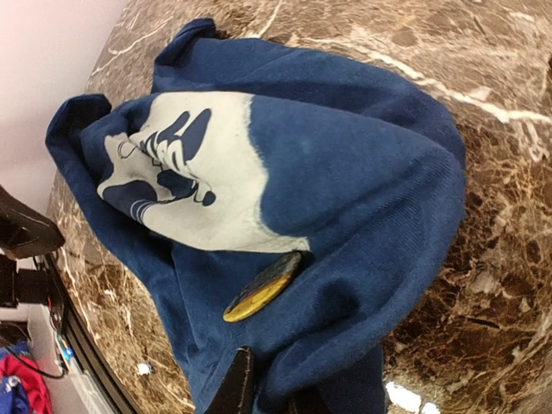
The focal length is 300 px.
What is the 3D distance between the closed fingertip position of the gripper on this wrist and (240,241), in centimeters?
4.5

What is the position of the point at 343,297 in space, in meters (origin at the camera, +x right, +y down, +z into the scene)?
(0.022, 0.027, 0.083)

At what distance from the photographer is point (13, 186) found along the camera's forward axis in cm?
46.3

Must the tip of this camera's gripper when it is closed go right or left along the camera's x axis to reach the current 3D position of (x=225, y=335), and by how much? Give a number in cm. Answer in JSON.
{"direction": "left", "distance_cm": 2.5}

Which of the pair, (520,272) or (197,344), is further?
(197,344)

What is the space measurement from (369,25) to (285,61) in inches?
2.50

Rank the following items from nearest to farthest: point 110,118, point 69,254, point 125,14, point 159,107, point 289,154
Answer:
point 289,154
point 159,107
point 110,118
point 69,254
point 125,14

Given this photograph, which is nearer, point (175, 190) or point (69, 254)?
point (175, 190)

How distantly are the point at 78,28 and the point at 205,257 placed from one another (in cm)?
61.2

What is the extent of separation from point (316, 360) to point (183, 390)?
186 mm

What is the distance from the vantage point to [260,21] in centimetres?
22.2

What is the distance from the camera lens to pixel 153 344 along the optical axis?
227mm

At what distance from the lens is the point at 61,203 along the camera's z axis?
439 millimetres

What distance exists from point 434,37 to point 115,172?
23.6 centimetres

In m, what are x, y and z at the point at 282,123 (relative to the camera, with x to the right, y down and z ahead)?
(0.005, -0.029, 0.099)

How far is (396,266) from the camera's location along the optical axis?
78 mm

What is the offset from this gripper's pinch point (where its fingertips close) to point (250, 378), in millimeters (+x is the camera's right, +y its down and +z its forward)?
(-5, -5, -22)

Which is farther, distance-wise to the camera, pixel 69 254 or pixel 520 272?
pixel 69 254

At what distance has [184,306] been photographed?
0.192m

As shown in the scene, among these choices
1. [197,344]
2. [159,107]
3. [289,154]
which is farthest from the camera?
[159,107]

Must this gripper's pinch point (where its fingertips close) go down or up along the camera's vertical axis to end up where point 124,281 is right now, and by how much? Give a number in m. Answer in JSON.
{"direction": "down", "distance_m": 0.023}

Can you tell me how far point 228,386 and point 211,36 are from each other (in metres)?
0.278

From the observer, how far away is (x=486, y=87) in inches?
4.62

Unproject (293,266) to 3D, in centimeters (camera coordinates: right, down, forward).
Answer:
(1.0, 2.2, 11.1)

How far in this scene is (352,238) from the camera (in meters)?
0.090

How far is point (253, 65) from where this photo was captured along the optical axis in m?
0.198
